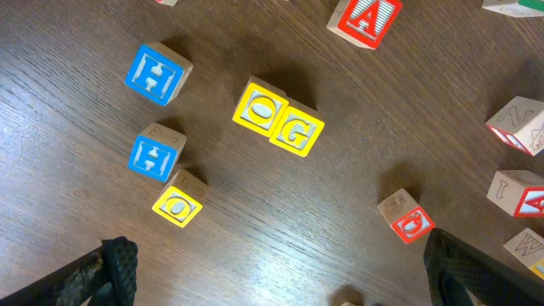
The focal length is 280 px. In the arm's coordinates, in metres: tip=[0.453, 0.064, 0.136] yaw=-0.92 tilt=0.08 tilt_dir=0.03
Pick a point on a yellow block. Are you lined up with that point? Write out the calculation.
Yellow block: at (261, 106)
Going straight down, the gripper lands at: (264, 139)
Error right in the image ≈ -0.001 m
Error up in the image ≈ 0.025 m
Image right, in the arm's axes = (cos(yaw), sin(yaw)) = (cos(-0.92), sin(-0.92)) = (0.606, -0.796)
Image up, in the arm's axes = (-sin(yaw), cos(yaw)) = (0.796, 0.606)
Move = error right × image right + error up × image up = -0.001 × (0.606, -0.796) + 0.025 × (0.796, 0.606) = (0.019, 0.016) m
Target = tip + move = (0.453, 0.064) + (0.019, 0.016) = (0.472, 0.080) m
Length of the move = √(0.019² + 0.016²) = 0.025 m
Lined up (within 0.02 m)? 0.025 ≥ 0.02, so no
